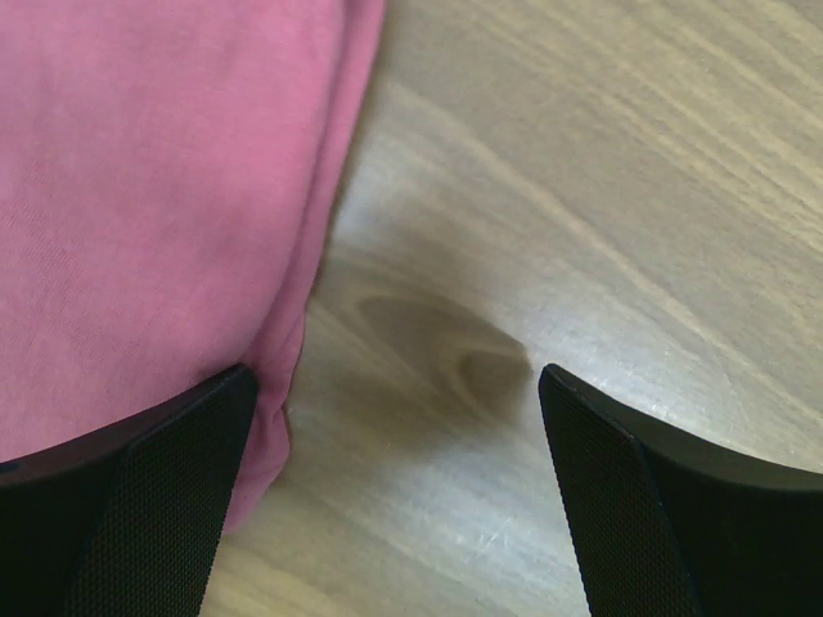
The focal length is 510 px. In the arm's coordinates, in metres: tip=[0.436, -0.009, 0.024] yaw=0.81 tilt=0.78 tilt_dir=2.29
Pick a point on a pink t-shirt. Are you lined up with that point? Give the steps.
Pink t-shirt: at (175, 131)
Spot straight below the gripper: (392, 372)
Gap right in the image ≈ -0.060 m
Gap up in the image ≈ 0.072 m
Image right, in the arm's axes = (cos(yaw), sin(yaw)) = (cos(0.81), sin(0.81)) = (0.689, 0.724)
Image up, in the arm's axes = (-sin(yaw), cos(yaw)) = (-0.724, 0.689)
Move = gap right × image right + gap up × image up = -0.060 × (0.689, 0.724) + 0.072 × (-0.724, 0.689) = (-0.093, 0.006) m
New position = tip + move = (0.436, -0.009) + (-0.093, 0.006) = (0.343, -0.003) m
Distance to move = √((-0.093)² + 0.006²) = 0.093 m
Lined up (within 0.02 m)? 0.093 ≥ 0.02, so no
